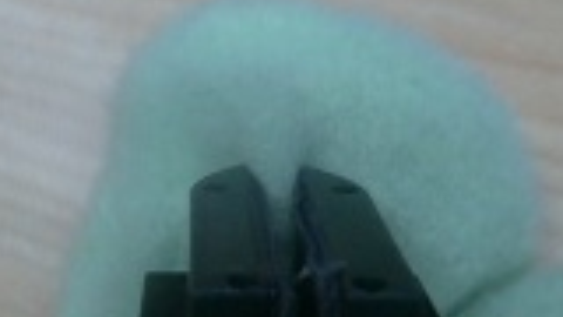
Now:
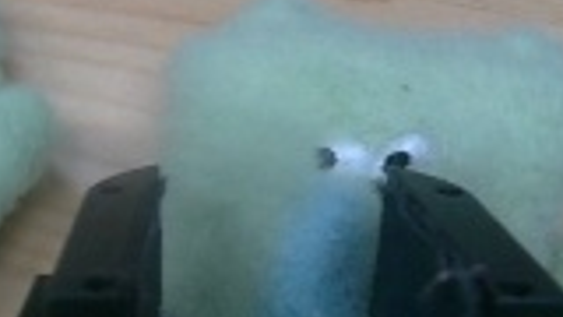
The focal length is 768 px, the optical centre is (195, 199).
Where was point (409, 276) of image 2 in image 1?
on the gripper
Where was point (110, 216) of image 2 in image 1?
on the gripper
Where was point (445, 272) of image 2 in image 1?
on the gripper
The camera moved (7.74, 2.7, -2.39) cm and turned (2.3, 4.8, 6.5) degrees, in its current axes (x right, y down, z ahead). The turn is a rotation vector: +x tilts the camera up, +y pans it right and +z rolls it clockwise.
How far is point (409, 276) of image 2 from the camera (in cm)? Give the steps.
Same point in image 1: it moves with the camera, so can't triangulate
Depth ≈ 8.4 cm
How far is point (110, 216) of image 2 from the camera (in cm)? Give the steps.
Same point in image 1: it moves with the camera, so can't triangulate
Depth ≈ 8.7 cm
